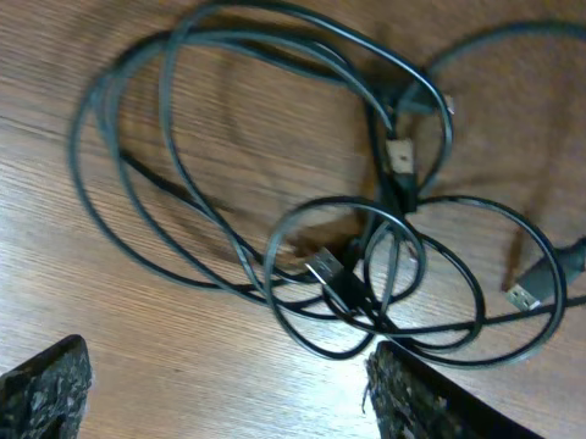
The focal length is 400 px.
Operator: Estimate the straight-line distance from the gripper tips to the small plug at pixel 531,292. I need it in cm. Tell me briefly.
Robot: 18.3 centimetres.
